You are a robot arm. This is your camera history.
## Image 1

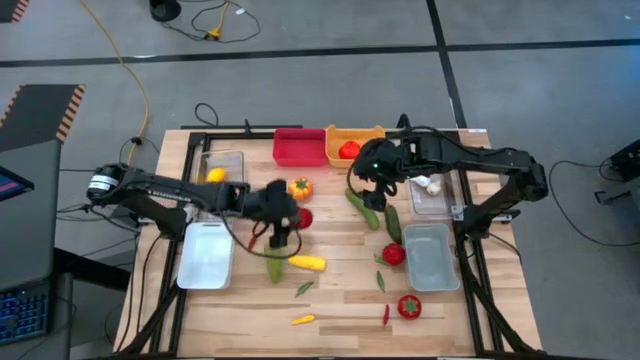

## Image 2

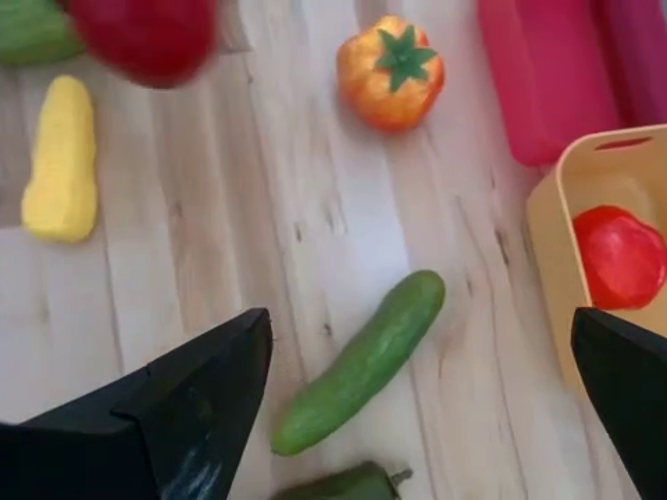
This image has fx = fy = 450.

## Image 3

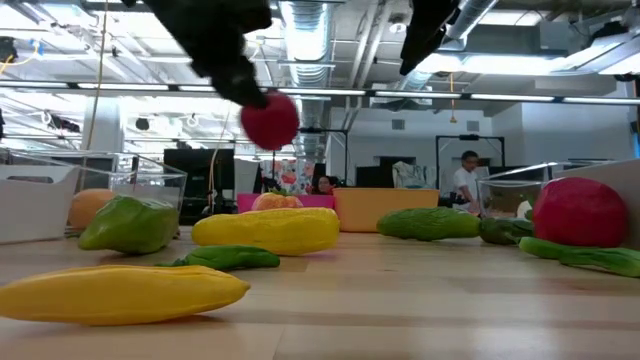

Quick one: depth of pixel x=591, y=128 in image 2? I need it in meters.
The estimated depth of pixel x=591, y=128 in image 2 from the camera is 0.376 meters.
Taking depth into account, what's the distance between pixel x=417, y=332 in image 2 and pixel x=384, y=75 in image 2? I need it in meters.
Taking depth into account, pixel x=417, y=332 in image 2 and pixel x=384, y=75 in image 2 are 0.181 meters apart.
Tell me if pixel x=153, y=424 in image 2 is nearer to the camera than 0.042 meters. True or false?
False
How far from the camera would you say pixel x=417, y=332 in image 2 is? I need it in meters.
The camera is separated from pixel x=417, y=332 in image 2 by 0.310 meters.
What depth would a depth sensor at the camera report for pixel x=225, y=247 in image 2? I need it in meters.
The camera is separated from pixel x=225, y=247 in image 2 by 0.349 meters.
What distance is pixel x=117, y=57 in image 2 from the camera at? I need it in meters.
The distance from the camera to pixel x=117, y=57 in image 2 is 0.213 meters.
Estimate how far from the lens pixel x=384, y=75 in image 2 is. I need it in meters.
From the lens, pixel x=384, y=75 in image 2 is about 0.313 meters away.
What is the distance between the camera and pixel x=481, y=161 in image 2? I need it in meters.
The camera depth at pixel x=481, y=161 in image 2 is 0.370 meters.
